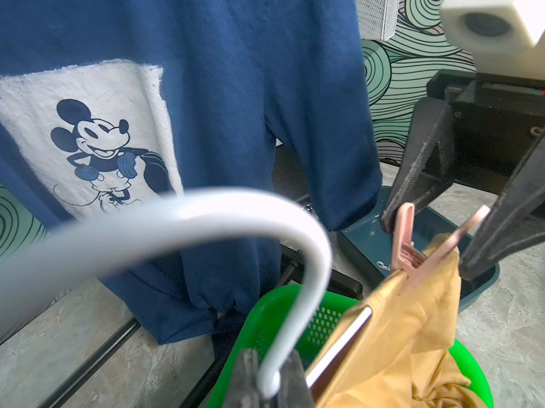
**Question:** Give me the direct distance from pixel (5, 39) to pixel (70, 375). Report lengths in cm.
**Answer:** 44.9 centimeters

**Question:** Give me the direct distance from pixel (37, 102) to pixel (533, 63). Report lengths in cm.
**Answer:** 35.9 centimeters

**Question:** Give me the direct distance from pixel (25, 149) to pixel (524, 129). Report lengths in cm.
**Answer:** 40.1 centimeters

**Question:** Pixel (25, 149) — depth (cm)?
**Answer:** 29.5 centimeters

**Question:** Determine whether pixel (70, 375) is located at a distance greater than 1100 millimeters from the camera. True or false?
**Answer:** false

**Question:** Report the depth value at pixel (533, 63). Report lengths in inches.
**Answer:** 6.3 inches

